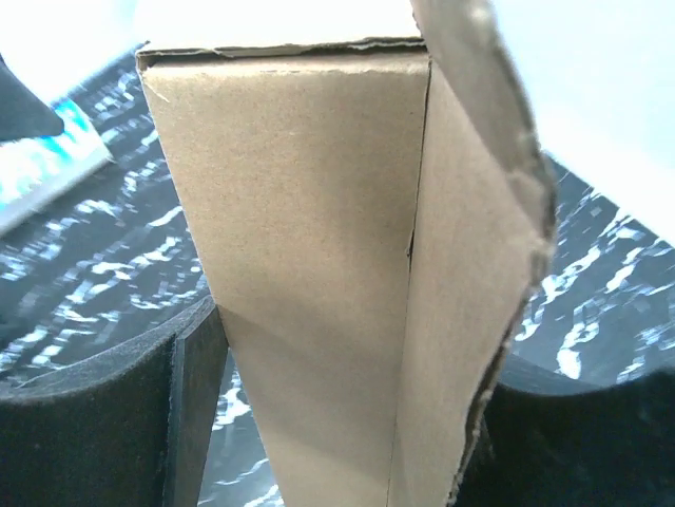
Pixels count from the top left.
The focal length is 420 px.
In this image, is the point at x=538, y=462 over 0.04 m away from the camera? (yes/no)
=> Yes
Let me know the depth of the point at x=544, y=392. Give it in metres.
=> 0.082 m
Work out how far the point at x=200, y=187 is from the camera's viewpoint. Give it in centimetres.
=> 9.8 cm
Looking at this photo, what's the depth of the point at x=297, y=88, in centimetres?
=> 8.0 cm
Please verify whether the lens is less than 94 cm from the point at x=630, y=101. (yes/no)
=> Yes
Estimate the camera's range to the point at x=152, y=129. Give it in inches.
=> 24.2 in
